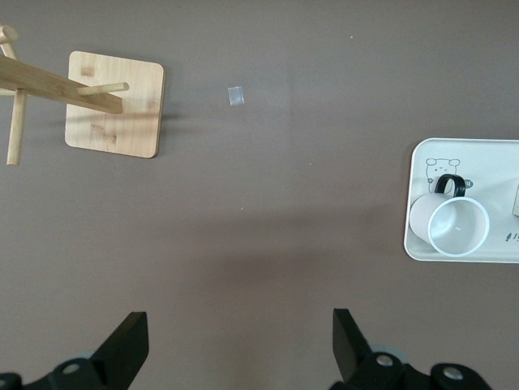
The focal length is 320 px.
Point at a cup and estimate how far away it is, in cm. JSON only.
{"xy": [452, 223], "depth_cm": 56.6}
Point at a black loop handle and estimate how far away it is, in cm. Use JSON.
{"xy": [458, 180], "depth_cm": 49.6}
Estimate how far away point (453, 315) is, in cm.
59.2
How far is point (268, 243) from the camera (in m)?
0.576
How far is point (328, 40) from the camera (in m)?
0.523
